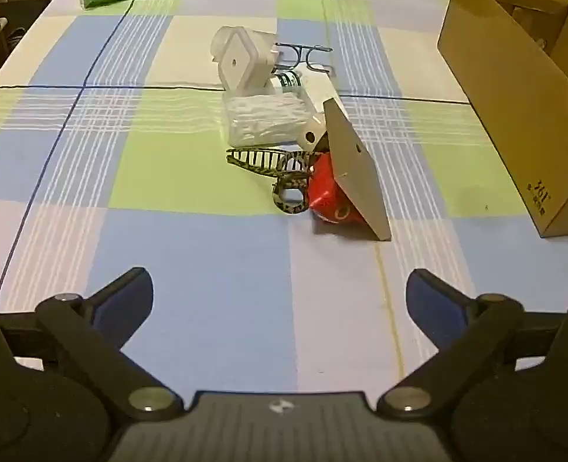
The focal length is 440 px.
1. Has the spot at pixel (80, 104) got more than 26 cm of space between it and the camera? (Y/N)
Y
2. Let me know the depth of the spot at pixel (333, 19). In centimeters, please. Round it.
58 cm
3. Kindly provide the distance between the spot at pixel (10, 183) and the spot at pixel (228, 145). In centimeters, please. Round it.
21 cm
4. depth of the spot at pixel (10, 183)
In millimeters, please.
342 mm
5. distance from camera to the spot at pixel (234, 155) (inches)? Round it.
15 in
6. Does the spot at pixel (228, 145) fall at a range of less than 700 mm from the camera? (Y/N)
Y
